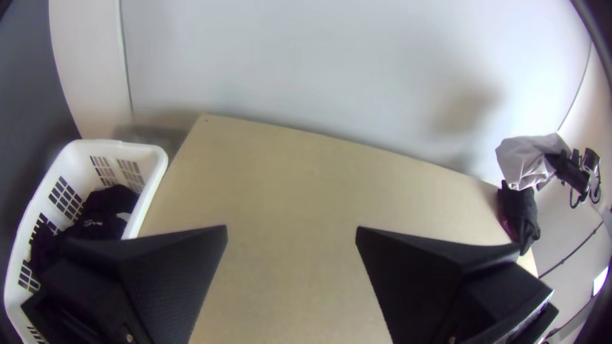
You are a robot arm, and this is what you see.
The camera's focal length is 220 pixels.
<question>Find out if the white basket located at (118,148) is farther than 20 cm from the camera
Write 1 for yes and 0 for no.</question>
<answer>1</answer>
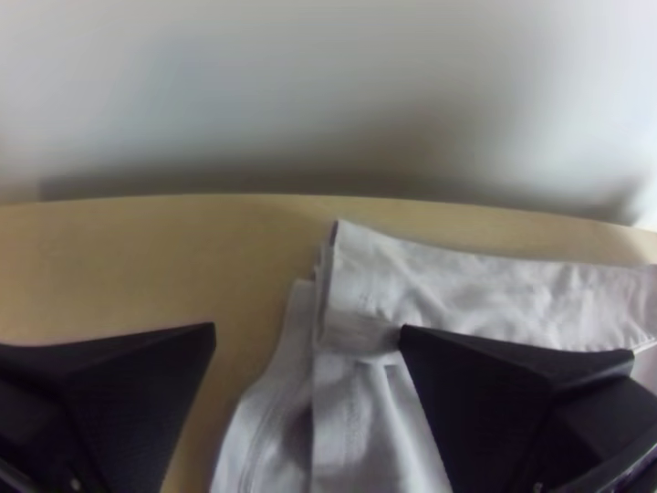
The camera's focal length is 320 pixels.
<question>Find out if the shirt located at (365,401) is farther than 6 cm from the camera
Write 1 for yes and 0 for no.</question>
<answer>1</answer>
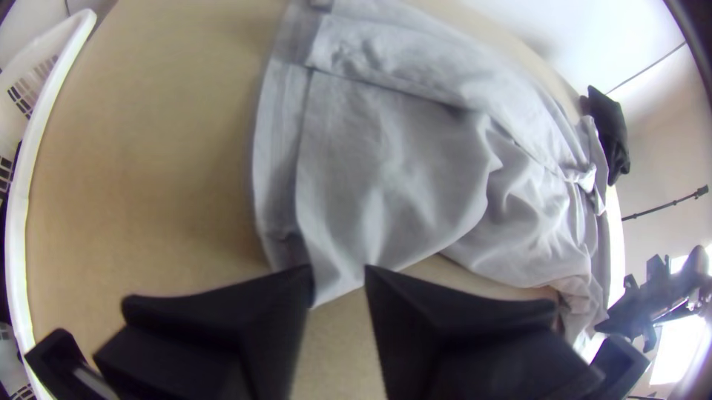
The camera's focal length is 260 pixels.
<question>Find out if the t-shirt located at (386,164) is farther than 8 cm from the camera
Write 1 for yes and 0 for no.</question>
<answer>1</answer>
